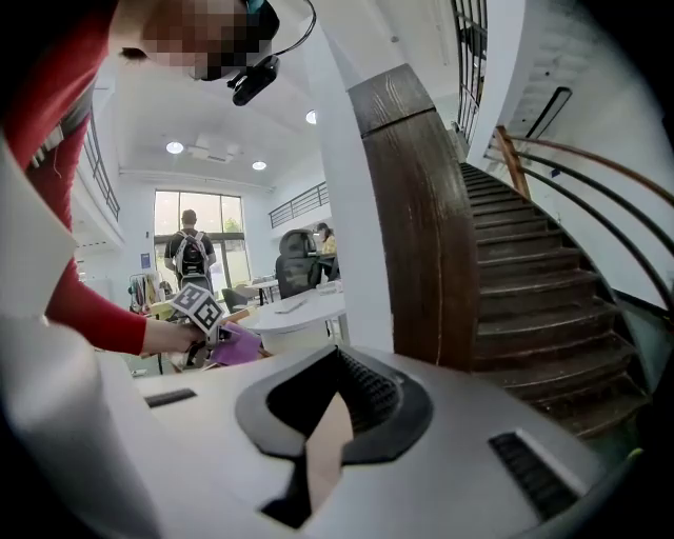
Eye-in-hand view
The image puts the surface at (383, 220) at a depth of 249 mm.
The camera sees the surface at (435, 214) at a depth of 204 mm.
Comparing how far the surface at (221, 252) and the wooden pillar at (420, 212) are from the camera, the nearer is the wooden pillar at (420, 212).
